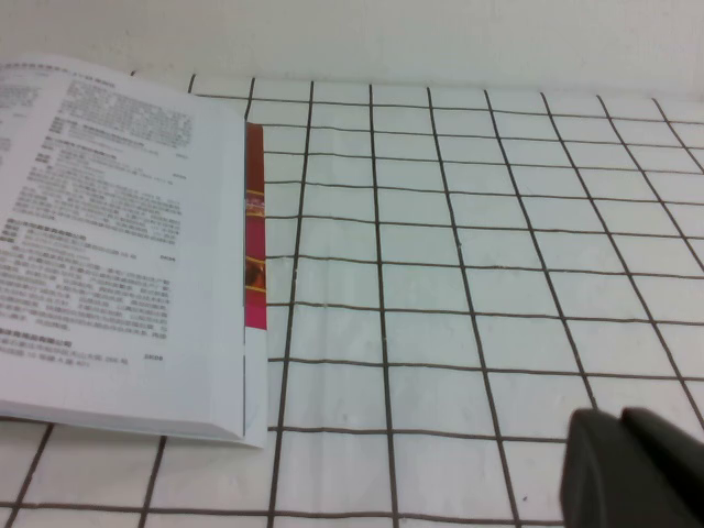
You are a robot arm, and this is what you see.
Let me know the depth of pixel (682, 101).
61cm
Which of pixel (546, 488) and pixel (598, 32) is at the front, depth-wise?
pixel (546, 488)
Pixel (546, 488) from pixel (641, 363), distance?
11cm
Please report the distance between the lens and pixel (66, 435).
31cm
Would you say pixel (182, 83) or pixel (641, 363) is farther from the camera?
pixel (182, 83)
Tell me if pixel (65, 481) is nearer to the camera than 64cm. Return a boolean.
true
